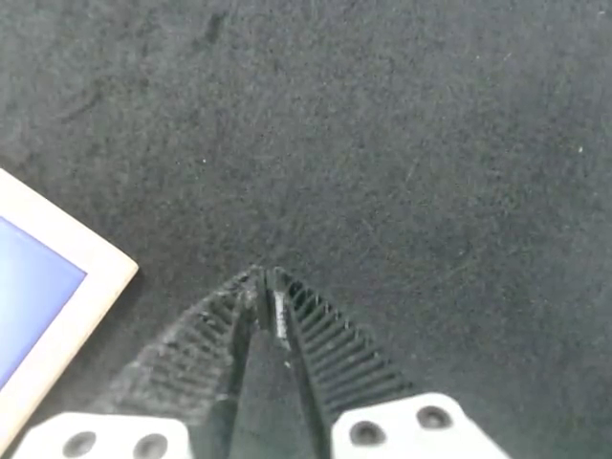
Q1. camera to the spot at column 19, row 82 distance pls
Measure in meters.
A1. roughly 0.138 m

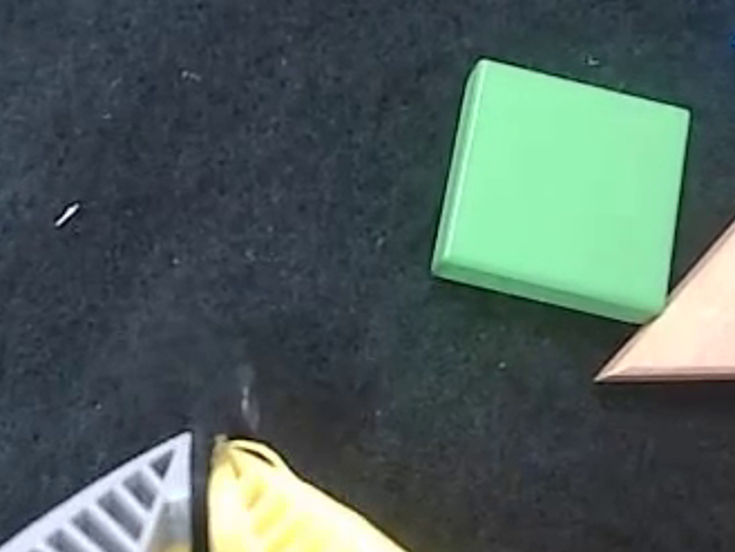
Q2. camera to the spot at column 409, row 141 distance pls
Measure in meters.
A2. roughly 0.168 m

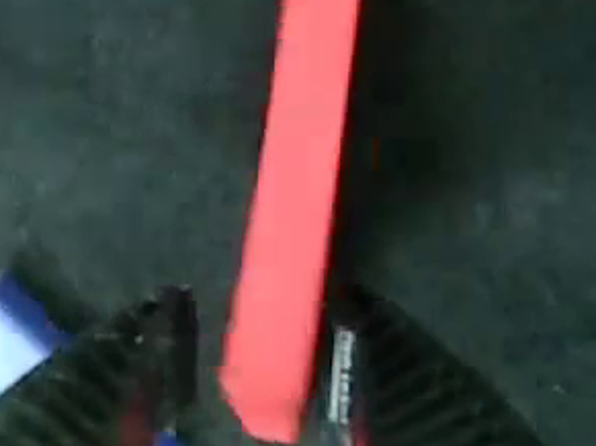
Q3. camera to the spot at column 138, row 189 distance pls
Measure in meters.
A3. roughly 0.139 m

